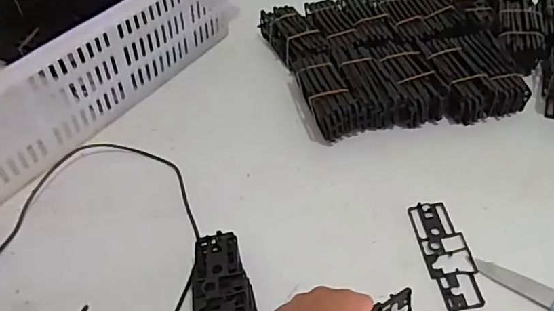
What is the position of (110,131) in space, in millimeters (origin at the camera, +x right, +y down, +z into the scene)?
(-202, -28, 653)

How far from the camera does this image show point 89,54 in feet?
1.91

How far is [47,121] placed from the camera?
575mm

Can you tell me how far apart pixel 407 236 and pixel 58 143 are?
15.92 inches

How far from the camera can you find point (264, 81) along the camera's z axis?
0.69 meters

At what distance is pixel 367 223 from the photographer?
49.8 cm

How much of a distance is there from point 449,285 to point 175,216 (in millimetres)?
285

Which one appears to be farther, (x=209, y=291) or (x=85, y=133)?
(x=85, y=133)

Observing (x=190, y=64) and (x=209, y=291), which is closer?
(x=209, y=291)

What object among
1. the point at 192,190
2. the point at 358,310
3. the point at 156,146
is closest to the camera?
the point at 358,310

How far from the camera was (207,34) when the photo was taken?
741mm

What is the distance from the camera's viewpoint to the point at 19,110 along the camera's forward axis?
1.755ft

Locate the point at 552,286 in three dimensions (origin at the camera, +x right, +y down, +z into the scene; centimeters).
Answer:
(25.1, 12.0, 41.8)

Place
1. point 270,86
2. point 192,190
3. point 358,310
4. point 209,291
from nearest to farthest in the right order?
point 358,310, point 209,291, point 192,190, point 270,86

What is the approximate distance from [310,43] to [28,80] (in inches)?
12.92

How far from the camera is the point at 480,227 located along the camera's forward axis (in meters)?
0.48

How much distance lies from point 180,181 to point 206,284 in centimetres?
16.7

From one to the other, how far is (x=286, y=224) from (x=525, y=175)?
27.3cm

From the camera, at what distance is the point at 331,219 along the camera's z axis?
0.51m

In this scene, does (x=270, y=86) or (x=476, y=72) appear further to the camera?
(x=270, y=86)

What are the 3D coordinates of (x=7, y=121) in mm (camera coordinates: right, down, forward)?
(-259, -31, 530)

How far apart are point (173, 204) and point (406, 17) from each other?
1.344 feet

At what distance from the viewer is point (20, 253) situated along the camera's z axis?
52.5 centimetres
